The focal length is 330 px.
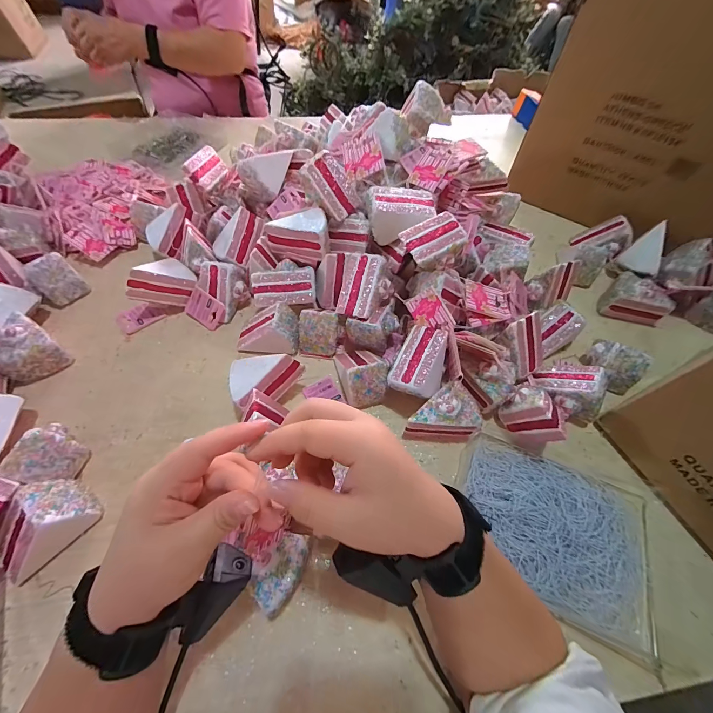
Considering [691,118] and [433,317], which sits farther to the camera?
[691,118]

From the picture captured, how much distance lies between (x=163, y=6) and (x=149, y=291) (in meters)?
0.83

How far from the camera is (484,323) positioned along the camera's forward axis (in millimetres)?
445

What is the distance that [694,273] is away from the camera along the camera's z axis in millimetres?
541

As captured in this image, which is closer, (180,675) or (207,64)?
(180,675)

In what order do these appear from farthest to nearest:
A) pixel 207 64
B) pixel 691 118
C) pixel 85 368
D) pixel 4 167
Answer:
pixel 207 64
pixel 4 167
pixel 691 118
pixel 85 368

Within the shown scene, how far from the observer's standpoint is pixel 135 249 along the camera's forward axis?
59.8cm

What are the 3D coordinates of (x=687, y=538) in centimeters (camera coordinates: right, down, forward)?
(39.6, 21.7, 38.8)

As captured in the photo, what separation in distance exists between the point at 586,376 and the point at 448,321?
199 mm

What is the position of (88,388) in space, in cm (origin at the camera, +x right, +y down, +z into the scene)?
(-36.5, 4.4, 44.3)

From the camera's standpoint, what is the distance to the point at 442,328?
0.42 meters

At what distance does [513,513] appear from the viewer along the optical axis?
0.36 meters

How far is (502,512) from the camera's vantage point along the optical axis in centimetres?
36.6

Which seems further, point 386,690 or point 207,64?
point 207,64

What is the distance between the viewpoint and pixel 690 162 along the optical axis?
557 mm

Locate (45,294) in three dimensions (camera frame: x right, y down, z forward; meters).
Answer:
(-0.463, -0.093, 0.484)

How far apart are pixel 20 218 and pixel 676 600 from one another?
1.06 metres

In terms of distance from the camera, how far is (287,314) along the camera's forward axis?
18.17 inches

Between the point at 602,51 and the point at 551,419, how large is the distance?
61.5 cm

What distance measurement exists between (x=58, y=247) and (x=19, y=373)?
0.26 meters

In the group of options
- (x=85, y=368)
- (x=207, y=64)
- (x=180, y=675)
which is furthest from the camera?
(x=207, y=64)

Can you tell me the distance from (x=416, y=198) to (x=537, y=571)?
1.533ft

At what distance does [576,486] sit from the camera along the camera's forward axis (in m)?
0.39
